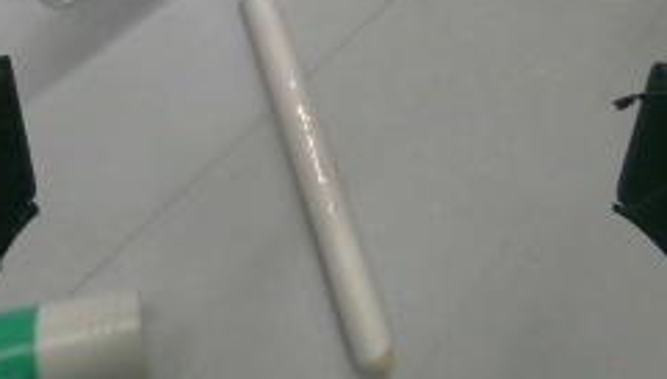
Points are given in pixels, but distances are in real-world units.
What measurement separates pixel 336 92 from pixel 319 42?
2.3 cm

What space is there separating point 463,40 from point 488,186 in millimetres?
65

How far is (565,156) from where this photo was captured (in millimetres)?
230

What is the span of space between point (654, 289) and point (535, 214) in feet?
0.15

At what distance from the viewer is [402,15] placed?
242mm

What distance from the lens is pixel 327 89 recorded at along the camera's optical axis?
21.8 cm

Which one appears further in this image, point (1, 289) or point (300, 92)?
point (300, 92)

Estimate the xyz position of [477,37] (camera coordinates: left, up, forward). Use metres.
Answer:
(-0.058, 0.063, 0.246)

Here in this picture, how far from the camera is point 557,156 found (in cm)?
22.9

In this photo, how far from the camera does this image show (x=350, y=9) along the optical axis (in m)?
0.24

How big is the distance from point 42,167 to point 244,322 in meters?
0.08

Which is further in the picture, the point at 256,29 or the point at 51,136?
the point at 256,29

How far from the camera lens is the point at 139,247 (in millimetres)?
179

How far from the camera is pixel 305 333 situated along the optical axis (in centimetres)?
18.1

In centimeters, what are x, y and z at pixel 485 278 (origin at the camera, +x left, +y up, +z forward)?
(-4.8, -2.8, 20.2)

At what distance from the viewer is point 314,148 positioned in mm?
202

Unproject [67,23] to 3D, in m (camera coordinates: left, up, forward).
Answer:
(0.097, 0.060, 0.206)

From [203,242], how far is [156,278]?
1.8cm

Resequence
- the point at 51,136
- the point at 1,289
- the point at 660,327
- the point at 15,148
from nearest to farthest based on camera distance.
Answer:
the point at 15,148
the point at 1,289
the point at 51,136
the point at 660,327

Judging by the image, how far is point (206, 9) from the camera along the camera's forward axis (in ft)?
0.73

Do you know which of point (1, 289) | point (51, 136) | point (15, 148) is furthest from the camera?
point (51, 136)

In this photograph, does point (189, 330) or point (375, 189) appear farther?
point (375, 189)

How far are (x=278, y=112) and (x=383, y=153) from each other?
4.0 cm
